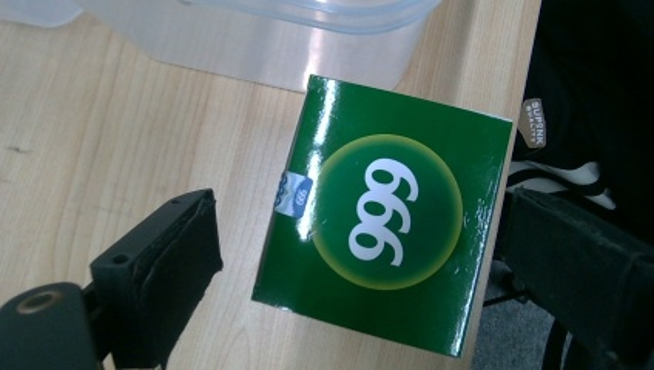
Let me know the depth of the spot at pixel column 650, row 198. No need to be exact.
about 27 cm
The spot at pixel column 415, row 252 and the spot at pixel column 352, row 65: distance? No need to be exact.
about 9 cm
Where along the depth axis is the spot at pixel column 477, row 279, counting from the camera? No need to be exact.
about 12 cm
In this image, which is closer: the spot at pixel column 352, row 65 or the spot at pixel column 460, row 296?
the spot at pixel column 460, row 296
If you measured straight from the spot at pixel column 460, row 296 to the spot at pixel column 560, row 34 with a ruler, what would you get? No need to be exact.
about 25 cm
